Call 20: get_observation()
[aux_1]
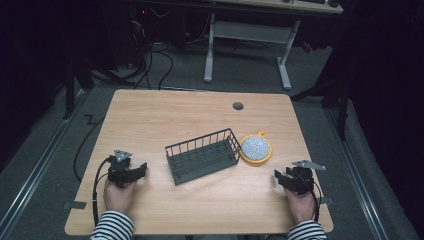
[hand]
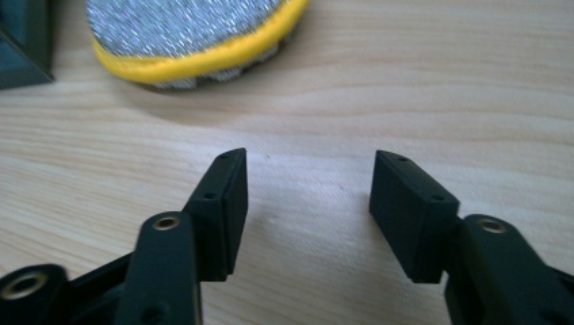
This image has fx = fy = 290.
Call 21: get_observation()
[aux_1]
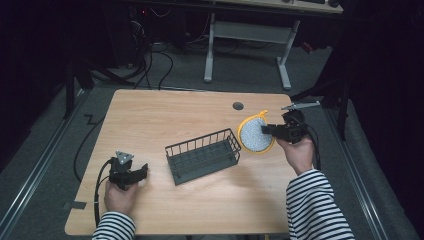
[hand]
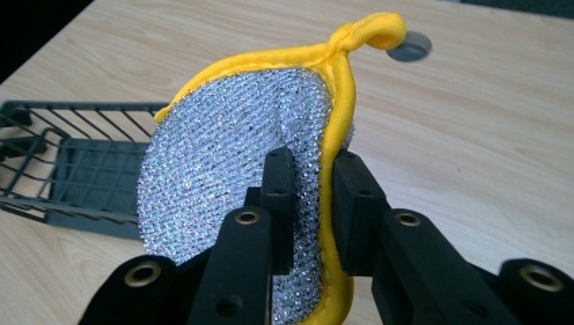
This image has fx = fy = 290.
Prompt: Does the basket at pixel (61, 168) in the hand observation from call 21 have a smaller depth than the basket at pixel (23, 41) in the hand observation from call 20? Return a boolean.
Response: False

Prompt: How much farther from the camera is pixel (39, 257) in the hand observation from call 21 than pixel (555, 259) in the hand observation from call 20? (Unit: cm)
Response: 20.4 centimetres

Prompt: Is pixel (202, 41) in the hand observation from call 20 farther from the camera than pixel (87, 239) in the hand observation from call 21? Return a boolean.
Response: False

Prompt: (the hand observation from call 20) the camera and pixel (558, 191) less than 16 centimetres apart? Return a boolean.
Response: True

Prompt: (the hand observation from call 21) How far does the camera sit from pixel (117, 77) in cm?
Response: 41.5 centimetres

